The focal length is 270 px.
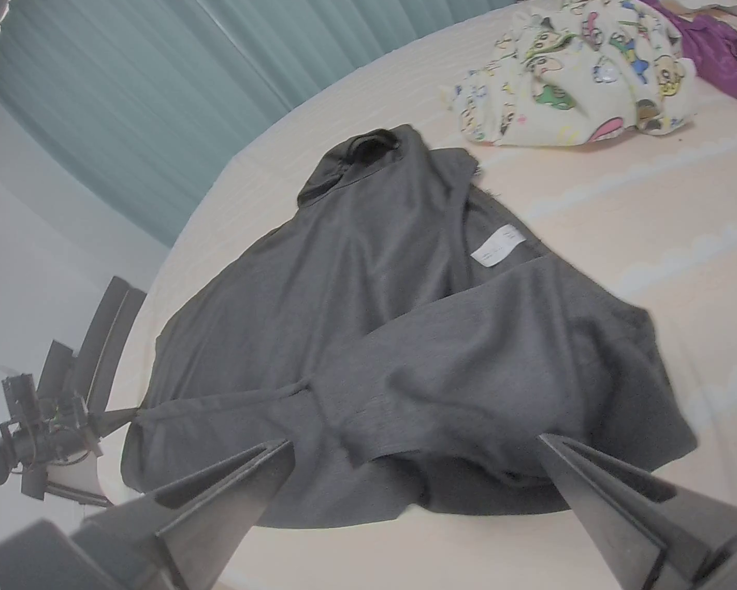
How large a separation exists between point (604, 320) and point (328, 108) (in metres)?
0.826

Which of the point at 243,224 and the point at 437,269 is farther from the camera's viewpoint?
the point at 243,224

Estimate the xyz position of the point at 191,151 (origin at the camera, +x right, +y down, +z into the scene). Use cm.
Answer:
(-121.5, -96.2, 155.1)

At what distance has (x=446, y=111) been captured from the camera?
30.6 cm

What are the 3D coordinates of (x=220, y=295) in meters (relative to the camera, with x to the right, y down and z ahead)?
(-0.205, -0.001, 0.354)

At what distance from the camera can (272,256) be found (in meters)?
0.319

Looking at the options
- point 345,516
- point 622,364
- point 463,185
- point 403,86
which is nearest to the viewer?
point 622,364

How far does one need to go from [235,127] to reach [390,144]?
166.2 cm

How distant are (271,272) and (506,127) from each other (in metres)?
0.277

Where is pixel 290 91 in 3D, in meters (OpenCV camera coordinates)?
(-0.460, -1.113, 1.278)

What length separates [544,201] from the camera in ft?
0.531

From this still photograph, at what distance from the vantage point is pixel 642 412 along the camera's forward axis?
68 mm

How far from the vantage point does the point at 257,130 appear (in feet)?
4.813

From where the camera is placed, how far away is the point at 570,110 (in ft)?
0.508

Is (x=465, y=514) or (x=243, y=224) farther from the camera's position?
(x=243, y=224)

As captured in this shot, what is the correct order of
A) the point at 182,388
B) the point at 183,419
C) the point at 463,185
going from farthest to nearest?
1. the point at 182,388
2. the point at 183,419
3. the point at 463,185

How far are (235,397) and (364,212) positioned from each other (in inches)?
8.07

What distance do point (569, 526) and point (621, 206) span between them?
18.9 centimetres

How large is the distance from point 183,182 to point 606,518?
2.404 m

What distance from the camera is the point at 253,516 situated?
64mm

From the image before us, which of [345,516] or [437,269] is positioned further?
[437,269]

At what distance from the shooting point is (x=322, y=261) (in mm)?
249

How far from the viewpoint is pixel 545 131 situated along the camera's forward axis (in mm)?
170
